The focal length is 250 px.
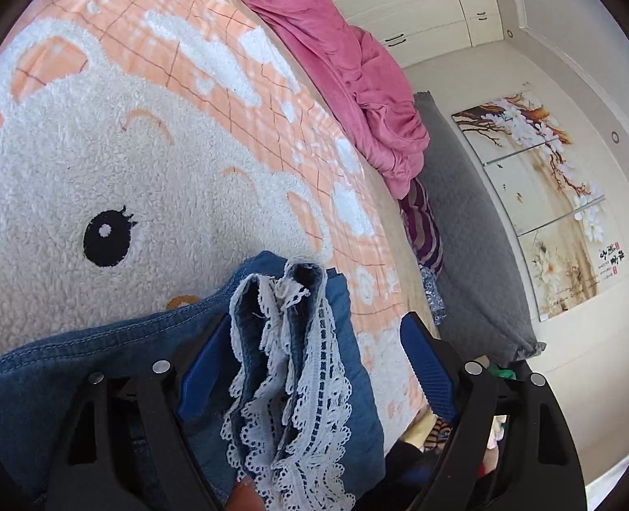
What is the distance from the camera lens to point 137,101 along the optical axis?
112 millimetres

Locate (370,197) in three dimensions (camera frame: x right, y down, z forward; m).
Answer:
(0.141, -0.145, 0.609)

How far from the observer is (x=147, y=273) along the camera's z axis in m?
0.106

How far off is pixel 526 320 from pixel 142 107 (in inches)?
65.72

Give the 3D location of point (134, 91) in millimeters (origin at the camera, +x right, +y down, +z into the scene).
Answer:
(-122, -110, 109)

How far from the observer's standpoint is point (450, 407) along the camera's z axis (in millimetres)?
61

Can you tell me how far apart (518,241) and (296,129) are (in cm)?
167.7

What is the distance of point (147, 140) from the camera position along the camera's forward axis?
119mm

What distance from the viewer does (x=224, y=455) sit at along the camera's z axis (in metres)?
0.093

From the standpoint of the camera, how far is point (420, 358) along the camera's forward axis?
8.8 cm

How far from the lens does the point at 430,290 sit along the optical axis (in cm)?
115.0

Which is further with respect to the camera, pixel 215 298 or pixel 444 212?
pixel 444 212

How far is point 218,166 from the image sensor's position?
174 millimetres

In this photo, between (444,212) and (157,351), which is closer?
(157,351)

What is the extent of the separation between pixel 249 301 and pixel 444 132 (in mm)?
2040

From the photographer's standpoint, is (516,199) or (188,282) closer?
(188,282)

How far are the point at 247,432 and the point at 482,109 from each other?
2.527 meters

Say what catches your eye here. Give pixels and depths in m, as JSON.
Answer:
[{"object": "rumpled pink quilt", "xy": [358, 86], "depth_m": 0.627}, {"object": "denim pants", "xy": [112, 360], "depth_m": 0.066}, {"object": "striped purple cloth", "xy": [423, 229], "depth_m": 1.164}, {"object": "fleece blanket", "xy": [112, 155], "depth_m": 0.096}, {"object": "grey quilted cushion", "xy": [472, 237], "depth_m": 1.284}]
